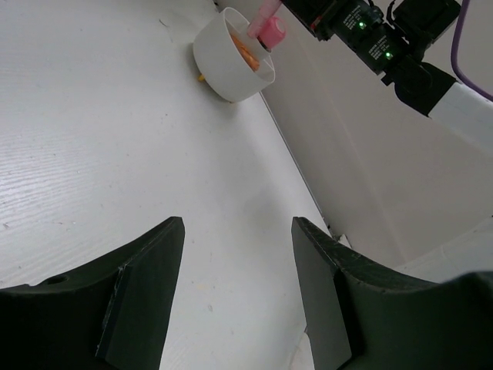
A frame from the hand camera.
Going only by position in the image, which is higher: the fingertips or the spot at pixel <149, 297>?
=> the fingertips
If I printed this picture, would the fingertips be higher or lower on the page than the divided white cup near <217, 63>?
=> lower
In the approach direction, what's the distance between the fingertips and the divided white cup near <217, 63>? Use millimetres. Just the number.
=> 400
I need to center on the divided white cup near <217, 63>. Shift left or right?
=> left
